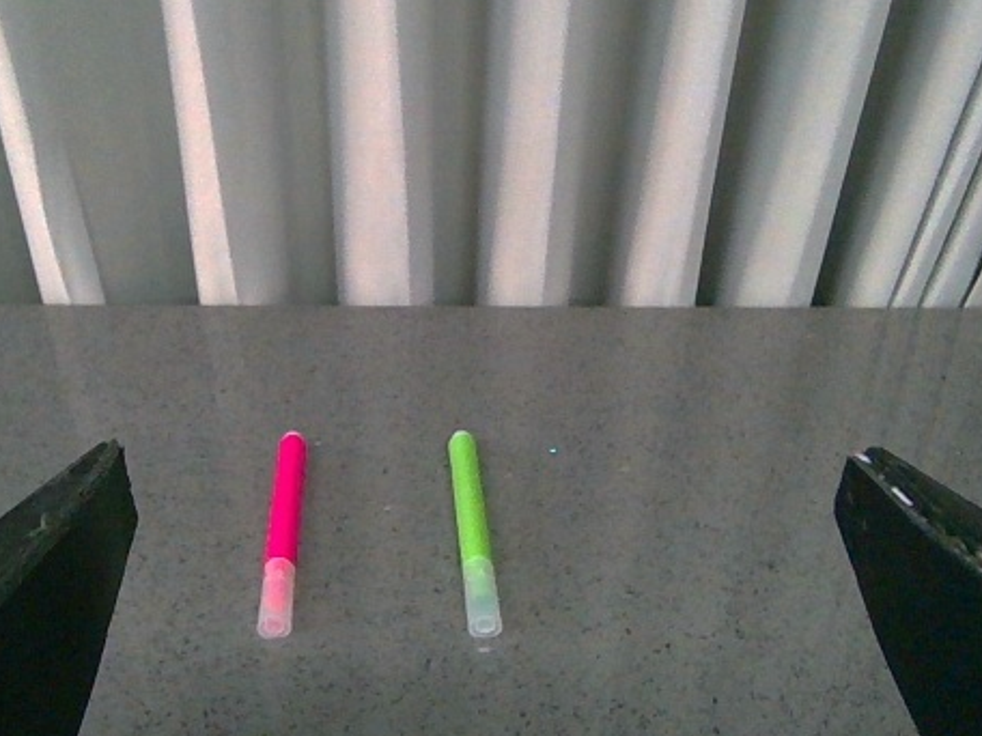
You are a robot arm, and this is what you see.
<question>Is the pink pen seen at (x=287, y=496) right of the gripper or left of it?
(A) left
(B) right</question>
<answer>A</answer>
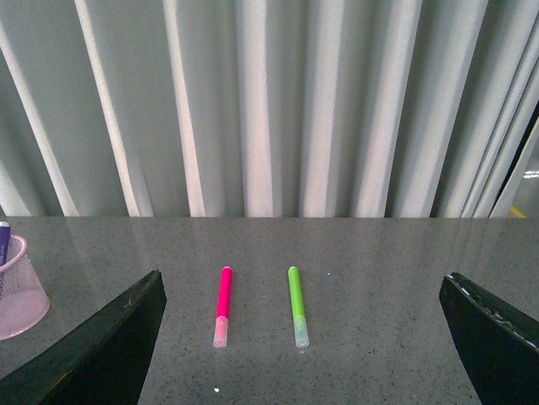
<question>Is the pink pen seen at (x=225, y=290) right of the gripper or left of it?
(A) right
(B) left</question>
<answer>B</answer>
